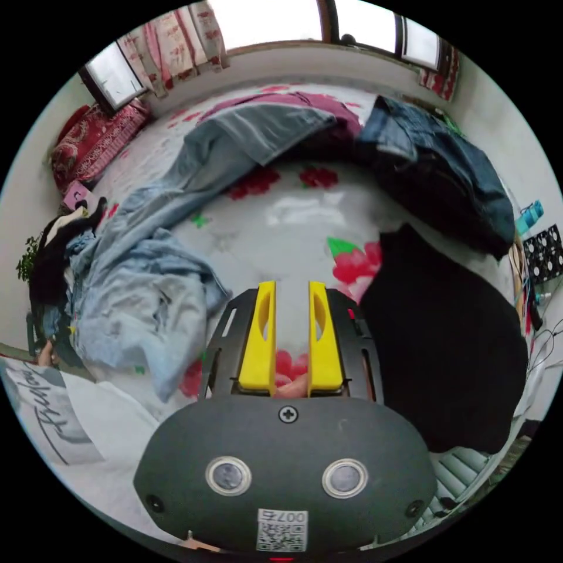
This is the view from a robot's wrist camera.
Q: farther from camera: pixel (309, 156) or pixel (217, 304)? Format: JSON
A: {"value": "pixel (309, 156)"}
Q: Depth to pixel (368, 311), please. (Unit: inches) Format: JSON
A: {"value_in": 7.9}
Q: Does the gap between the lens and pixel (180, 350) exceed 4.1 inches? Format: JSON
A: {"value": true}
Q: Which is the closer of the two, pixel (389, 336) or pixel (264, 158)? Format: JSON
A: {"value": "pixel (389, 336)"}
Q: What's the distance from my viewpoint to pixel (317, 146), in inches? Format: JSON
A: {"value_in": 9.4}
